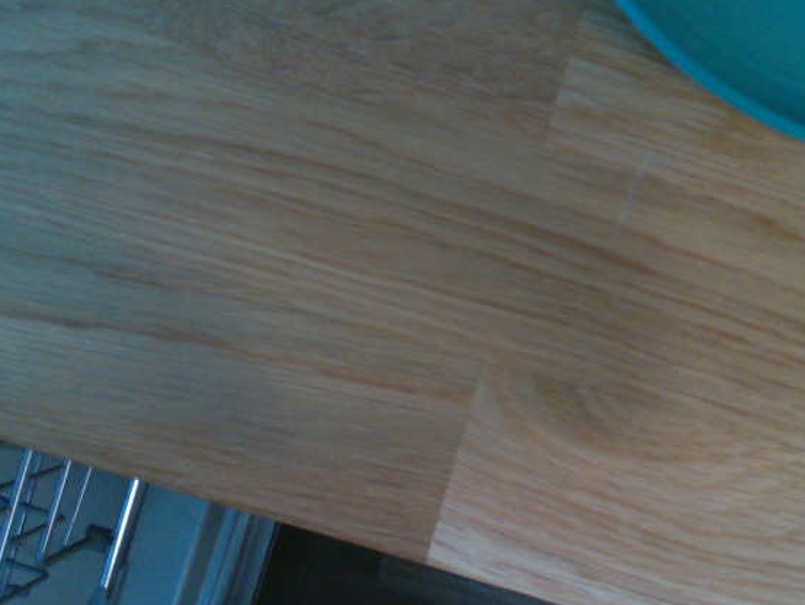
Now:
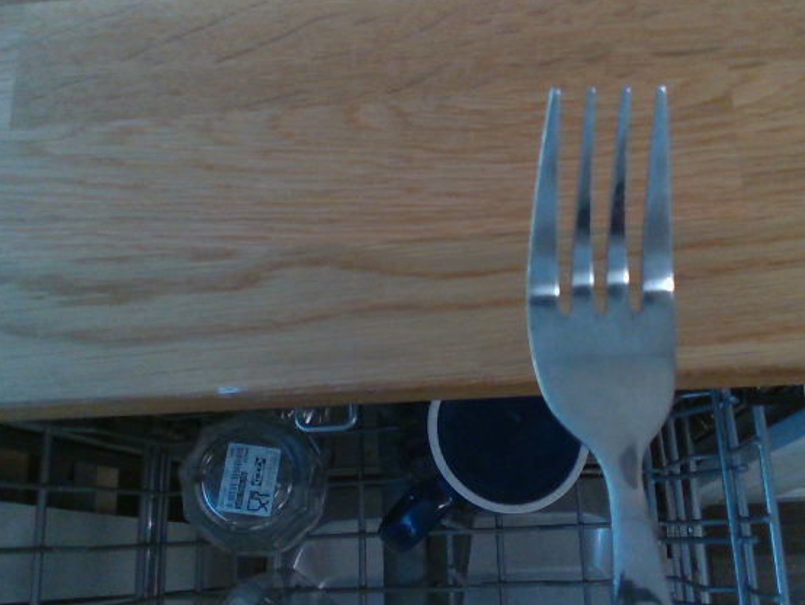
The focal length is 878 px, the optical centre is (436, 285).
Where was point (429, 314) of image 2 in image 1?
out of view
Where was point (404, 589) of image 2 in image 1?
out of view
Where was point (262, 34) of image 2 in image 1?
out of view
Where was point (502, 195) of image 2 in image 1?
out of view
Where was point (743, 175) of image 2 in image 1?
out of view
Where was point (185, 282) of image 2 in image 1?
out of view
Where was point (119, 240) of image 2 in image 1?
out of view
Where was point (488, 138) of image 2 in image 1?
out of view
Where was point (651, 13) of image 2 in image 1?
out of view
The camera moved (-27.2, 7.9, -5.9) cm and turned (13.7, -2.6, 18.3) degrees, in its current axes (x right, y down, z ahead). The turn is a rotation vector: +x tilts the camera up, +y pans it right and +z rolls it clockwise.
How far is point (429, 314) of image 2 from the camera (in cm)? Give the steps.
In image 1: out of view, so can't triangulate
Estimated depth ≈ 29.3 cm
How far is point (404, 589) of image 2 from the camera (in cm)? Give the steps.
In image 1: out of view, so can't triangulate
Estimated depth ≈ 52.2 cm
